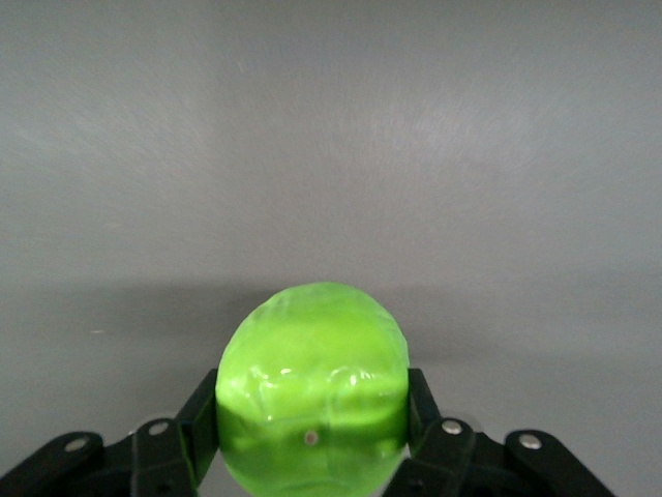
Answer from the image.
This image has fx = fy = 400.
Nearer to camera: the point at column 603, row 22, or the apple at column 310, row 389? -> I'd say the apple at column 310, row 389.
Could you estimate how far the point at column 641, row 99 is from the camera? -> The camera is 22.0 cm from the point at column 641, row 99.
Can you tell how far the point at column 137, row 344 is from the camera? -> It's about 22.8 cm away.
Estimate depth: the point at column 522, row 462. -> 9.6 cm, roughly.
which one closer to camera, the point at column 234, row 27 or the point at column 536, row 455? -> The point at column 536, row 455 is the nearer one.
